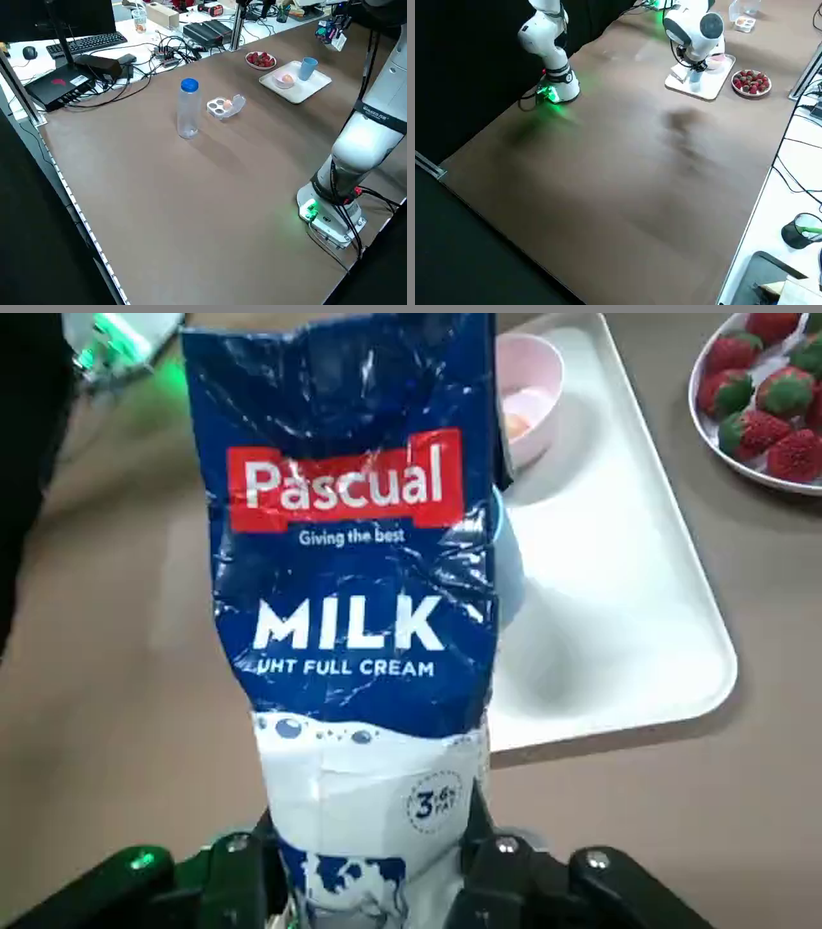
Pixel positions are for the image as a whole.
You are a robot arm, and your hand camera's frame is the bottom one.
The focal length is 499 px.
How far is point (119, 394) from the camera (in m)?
0.813
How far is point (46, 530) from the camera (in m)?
0.744
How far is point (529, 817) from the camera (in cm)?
31.7
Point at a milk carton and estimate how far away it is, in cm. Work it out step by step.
Location: (359, 568)
Edge pixels: (217, 631), (497, 615)
Span in pixels = sqrt((497 - 217)**2 + (631 - 615)**2) = 280 px
Actual span ~ 5.5 cm
Depth = focal length * actual span / span in pixels = 499 * 5.5 / 280 = 9.8 cm
